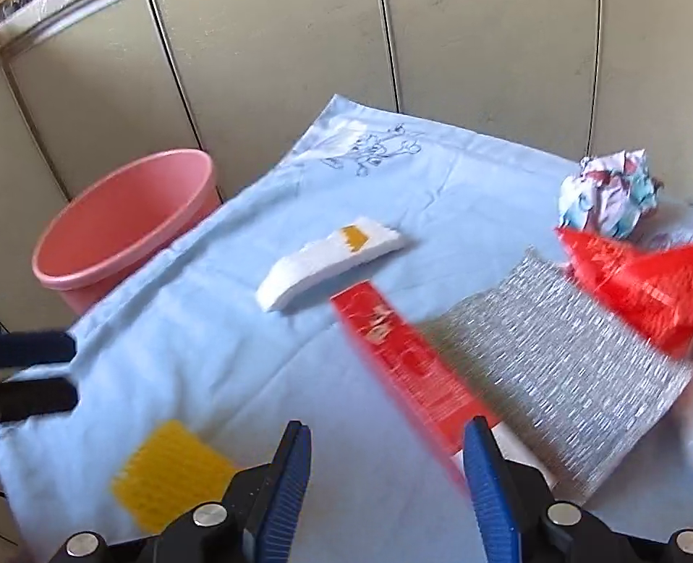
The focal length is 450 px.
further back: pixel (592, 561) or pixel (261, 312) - Pixel (261, 312)
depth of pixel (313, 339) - 10.1in
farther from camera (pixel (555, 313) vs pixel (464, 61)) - Pixel (464, 61)
